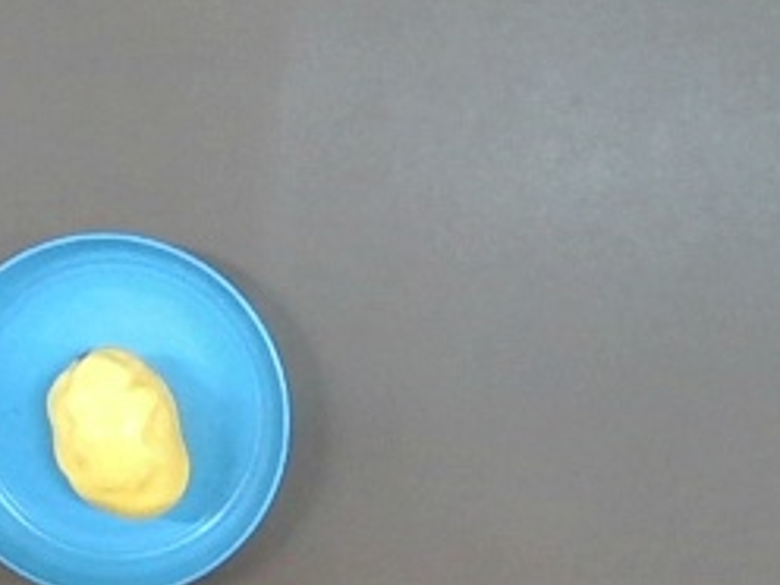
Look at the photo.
If this photo were cut into a left photo and a right photo, which one, left or right, would the yellow potato mostly be missing from?
right

For someone standing in front of the camera and facing it, is the yellow potato to their left or right?
right

From a fixed spot the same distance from both, which of the yellow potato or the blue plate at x=73, y=294 would need more zoom to fill the frame?
the yellow potato

